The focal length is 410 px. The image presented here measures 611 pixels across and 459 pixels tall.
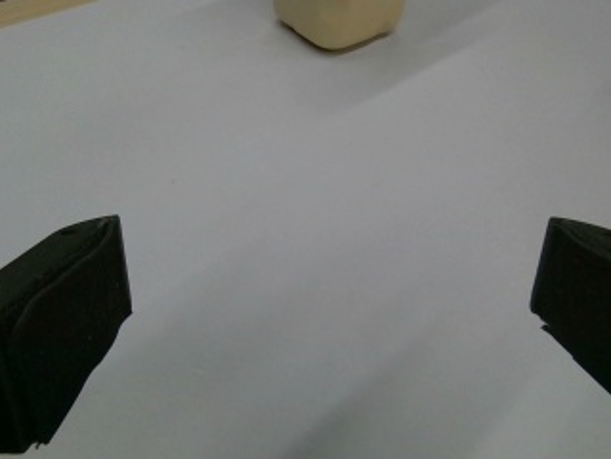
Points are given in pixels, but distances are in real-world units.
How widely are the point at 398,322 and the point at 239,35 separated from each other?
0.820 ft

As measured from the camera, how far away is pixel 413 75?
0.291m

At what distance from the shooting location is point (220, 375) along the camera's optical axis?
158 millimetres

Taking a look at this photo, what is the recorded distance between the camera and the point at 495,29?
1.104 feet

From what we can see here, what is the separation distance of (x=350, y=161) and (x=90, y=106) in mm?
165

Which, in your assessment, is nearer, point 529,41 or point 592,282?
point 592,282

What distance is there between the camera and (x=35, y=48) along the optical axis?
0.292 m

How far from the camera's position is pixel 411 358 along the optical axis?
166 mm

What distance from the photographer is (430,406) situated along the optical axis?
0.508ft

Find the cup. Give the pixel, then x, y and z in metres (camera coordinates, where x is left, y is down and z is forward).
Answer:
(337,21), at (-0.021, -0.140, 0.278)

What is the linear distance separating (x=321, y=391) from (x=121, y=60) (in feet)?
0.858

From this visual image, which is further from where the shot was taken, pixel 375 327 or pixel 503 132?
pixel 503 132

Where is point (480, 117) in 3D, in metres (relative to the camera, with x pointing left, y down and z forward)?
(-0.111, -0.071, 0.264)

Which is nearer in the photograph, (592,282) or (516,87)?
(592,282)

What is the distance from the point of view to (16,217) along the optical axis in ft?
0.655

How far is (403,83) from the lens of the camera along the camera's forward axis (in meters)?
0.284

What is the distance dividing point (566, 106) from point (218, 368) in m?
0.274

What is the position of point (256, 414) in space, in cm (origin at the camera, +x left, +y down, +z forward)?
(1.8, 6.7, 15.0)
